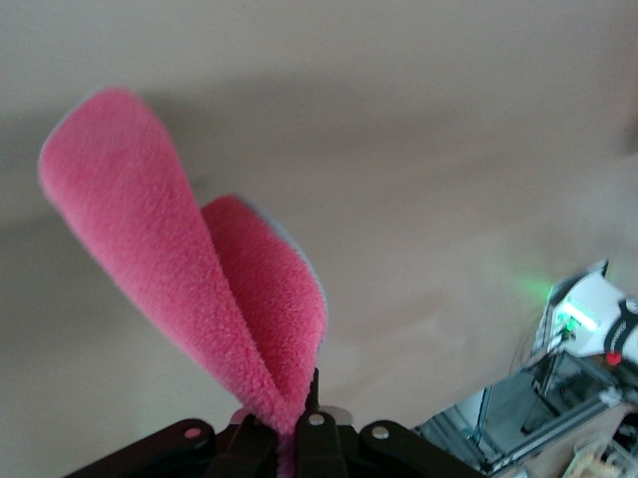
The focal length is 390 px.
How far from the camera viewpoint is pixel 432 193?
1.879 ft

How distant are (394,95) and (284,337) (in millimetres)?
407

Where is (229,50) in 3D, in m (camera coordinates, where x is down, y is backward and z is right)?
(-0.188, -0.374, -0.090)

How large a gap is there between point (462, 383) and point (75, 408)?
76.1cm

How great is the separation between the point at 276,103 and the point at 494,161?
36.6cm

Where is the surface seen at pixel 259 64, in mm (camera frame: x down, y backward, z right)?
(-182, -391, -64)

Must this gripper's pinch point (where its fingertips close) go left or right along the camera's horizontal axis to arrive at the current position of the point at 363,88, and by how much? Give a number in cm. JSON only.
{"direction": "right", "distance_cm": 5.9}

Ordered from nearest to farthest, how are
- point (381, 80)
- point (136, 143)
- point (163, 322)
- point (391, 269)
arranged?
point (163, 322)
point (136, 143)
point (381, 80)
point (391, 269)

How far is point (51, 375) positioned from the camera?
1.485 feet

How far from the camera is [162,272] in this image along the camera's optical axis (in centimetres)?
13.9

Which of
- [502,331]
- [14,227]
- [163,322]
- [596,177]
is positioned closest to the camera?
[163,322]

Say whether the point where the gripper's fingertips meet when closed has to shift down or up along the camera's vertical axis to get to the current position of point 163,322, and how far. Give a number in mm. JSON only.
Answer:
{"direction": "up", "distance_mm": 34}

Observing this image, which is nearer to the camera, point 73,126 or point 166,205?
point 166,205

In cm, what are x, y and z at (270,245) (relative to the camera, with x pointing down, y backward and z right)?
(0.1, -16.7, -2.2)

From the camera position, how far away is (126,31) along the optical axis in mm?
334

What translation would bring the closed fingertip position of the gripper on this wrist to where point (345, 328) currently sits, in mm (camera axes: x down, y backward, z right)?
(76, -465, 48)

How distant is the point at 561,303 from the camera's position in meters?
0.88

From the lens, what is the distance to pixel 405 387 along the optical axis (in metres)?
0.79

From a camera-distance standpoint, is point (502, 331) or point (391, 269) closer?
point (391, 269)

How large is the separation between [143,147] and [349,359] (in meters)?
0.57

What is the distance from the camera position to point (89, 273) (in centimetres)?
41.6

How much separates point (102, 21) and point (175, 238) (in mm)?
290

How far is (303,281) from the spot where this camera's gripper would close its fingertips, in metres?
0.05

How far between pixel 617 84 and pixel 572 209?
229 millimetres

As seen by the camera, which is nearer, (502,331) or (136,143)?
(136,143)

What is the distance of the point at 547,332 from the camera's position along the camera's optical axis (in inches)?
37.12

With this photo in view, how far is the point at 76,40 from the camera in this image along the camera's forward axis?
32.3 centimetres
